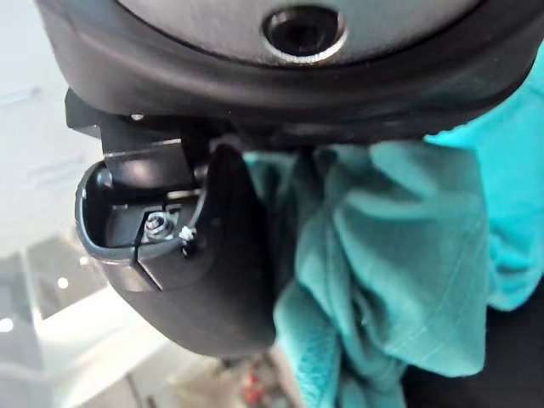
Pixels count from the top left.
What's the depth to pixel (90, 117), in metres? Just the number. 0.062
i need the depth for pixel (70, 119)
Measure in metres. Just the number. 0.065
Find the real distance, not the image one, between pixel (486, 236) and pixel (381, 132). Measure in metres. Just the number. 0.039
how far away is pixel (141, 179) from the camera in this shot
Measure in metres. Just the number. 0.063
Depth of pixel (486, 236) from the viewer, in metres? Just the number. 0.066
